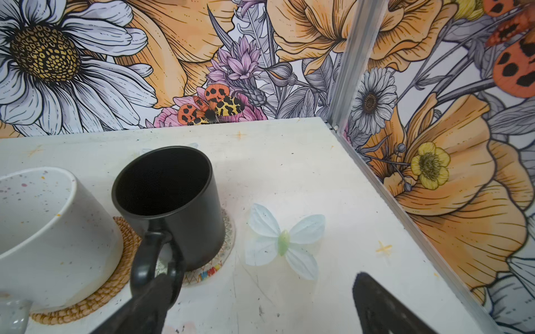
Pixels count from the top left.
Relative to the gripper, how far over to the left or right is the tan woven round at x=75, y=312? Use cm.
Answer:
About 17.4 centimeters left.
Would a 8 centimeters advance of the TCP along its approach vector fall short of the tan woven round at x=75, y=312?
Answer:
no
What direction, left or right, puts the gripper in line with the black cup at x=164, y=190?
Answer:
Left, that's it.
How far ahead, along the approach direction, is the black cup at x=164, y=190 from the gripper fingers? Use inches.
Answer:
Estimated 4.6 inches.
